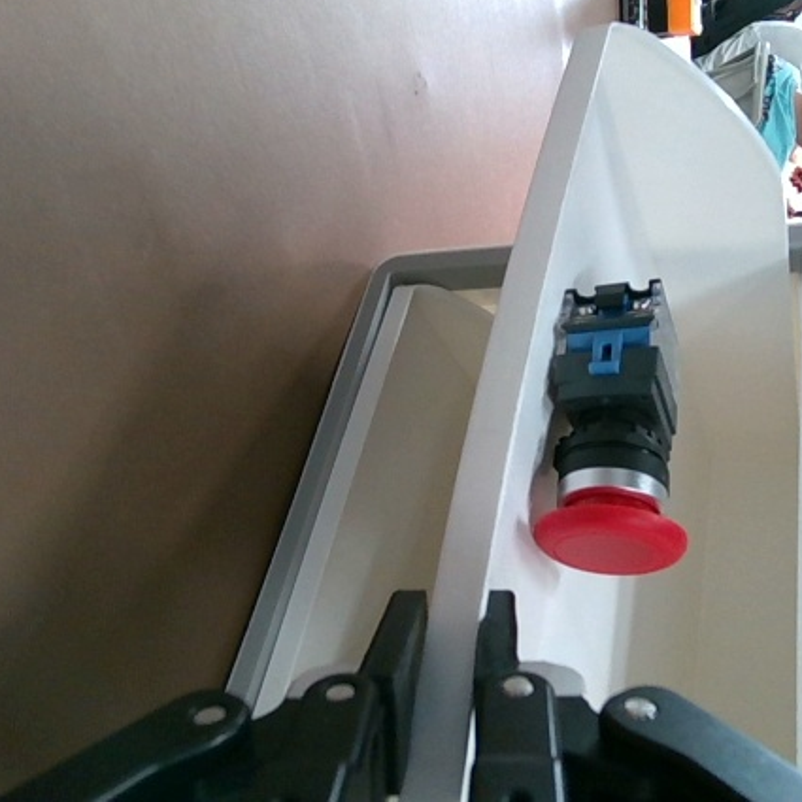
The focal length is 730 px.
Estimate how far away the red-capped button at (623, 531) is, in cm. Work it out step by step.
Real size ≈ 3.6 cm
Edge pixels: (534, 531), (684, 531)
Size in pixels = 684 - 534 = 150 px
Depth = focal length × real size / size in pixels = 730 × 3.6 / 150 = 17.5 cm
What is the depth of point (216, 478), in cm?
28.7
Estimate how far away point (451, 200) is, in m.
0.468
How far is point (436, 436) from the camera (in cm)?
38.2
